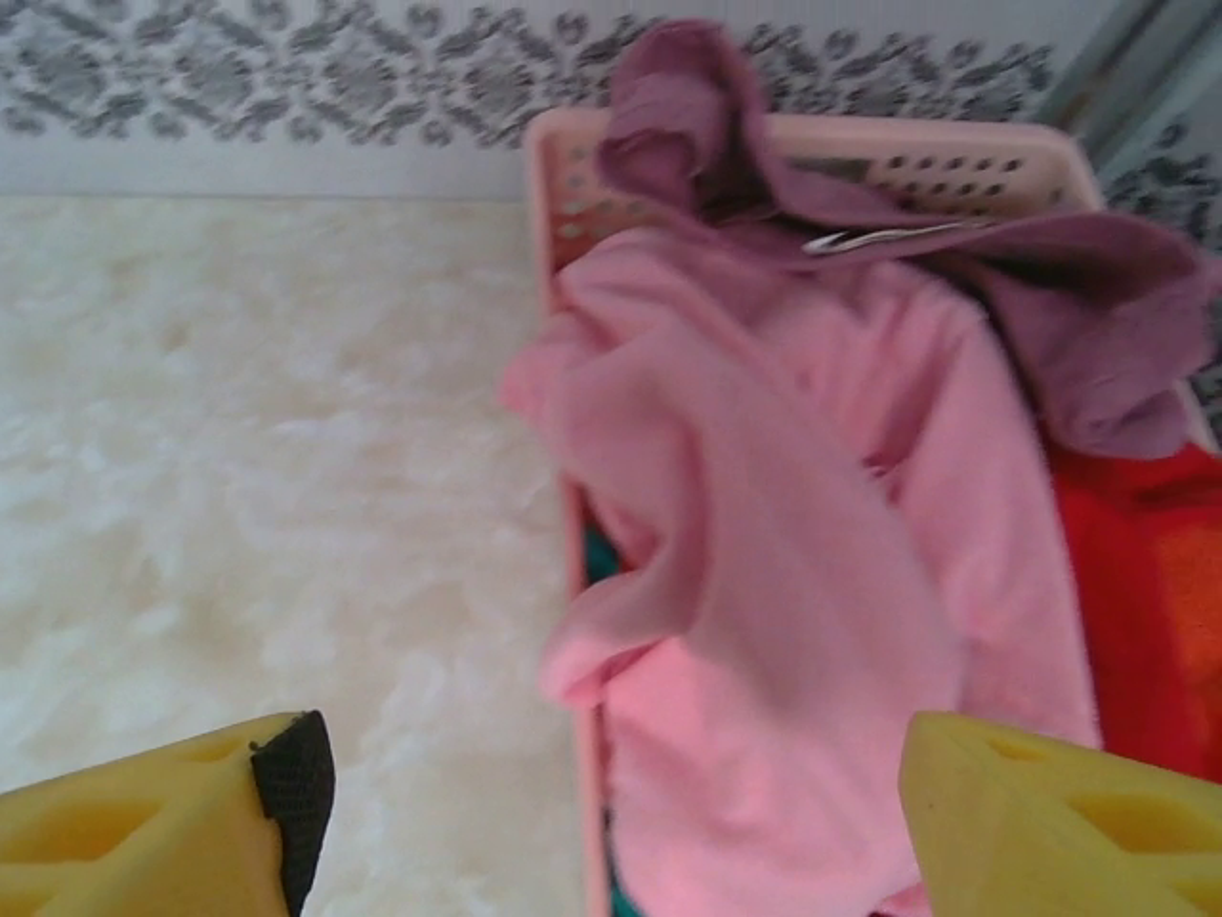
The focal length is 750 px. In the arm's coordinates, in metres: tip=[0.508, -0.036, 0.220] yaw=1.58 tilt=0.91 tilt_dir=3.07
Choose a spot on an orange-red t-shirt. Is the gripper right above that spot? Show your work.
Orange-red t-shirt: pixel (1144, 593)
Spot straight below the gripper: (555, 808)
Offset right in the image ≈ 0.140 m
Offset up in the image ≈ 0.045 m
Image right, in the arm's axes = (cos(yaw), sin(yaw)) = (cos(1.58), sin(1.58)) = (-0.009, 1.000)
Image up, in the arm's axes = (-sin(yaw), cos(yaw)) = (-1.000, -0.009)
Move = offset right * image right + offset up * image up = 0.140 * (-0.009, 1.000) + 0.045 * (-1.000, -0.009) = (-0.046, 0.140) m
New position = tip + move = (0.508, -0.036) + (-0.046, 0.140) = (0.462, 0.104) m
Length of the move = sqrt((-0.046)^2 + 0.140^2) = 0.147 m
Lined up (within 0.02 m)? 0.147 >= 0.02, so no
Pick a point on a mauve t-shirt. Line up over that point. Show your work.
Mauve t-shirt: pixel (1070, 287)
Spot straight below the gripper: (555, 808)
Offset right in the image ≈ 0.131 m
Offset up in the image ≈ 0.125 m
Image right, in the arm's axes = (cos(yaw), sin(yaw)) = (cos(1.58), sin(1.58)) = (-0.009, 1.000)
Image up, in the arm's axes = (-sin(yaw), cos(yaw)) = (-1.000, -0.009)
Move = offset right * image right + offset up * image up = 0.131 * (-0.009, 1.000) + 0.125 * (-1.000, -0.009) = (-0.126, 0.130) m
New position = tip + move = (0.508, -0.036) + (-0.126, 0.130) = (0.382, 0.094) m
Length of the move = sqrt((-0.126)^2 + 0.130^2) = 0.181 m
Lined up before the move (within 0.02 m)? 0.181 >= 0.02, so no
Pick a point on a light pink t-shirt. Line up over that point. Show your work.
Light pink t-shirt: pixel (802, 535)
Spot straight below the gripper: (555, 808)
Offset right in the image ≈ 0.049 m
Offset up in the image ≈ 0.053 m
Image right, in the arm's axes = (cos(yaw), sin(yaw)) = (cos(1.58), sin(1.58)) = (-0.009, 1.000)
Image up, in the arm's axes = (-sin(yaw), cos(yaw)) = (-1.000, -0.009)
Move = offset right * image right + offset up * image up = 0.049 * (-0.009, 1.000) + 0.053 * (-1.000, -0.009) = (-0.053, 0.049) m
New position = tip + move = (0.508, -0.036) + (-0.053, 0.049) = (0.455, 0.013) m
Length of the move = sqrt((-0.053)^2 + 0.049^2) = 0.072 m
Lined up before the move (within 0.02 m)? 0.072 >= 0.02, so no
